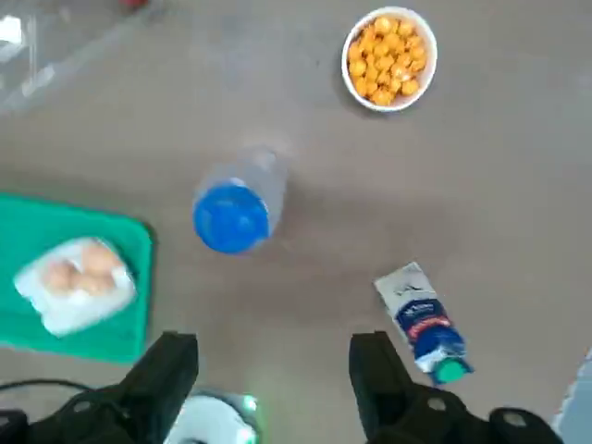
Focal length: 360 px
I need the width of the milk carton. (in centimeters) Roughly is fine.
around 6 centimeters
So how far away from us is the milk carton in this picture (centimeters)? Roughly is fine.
around 43 centimeters
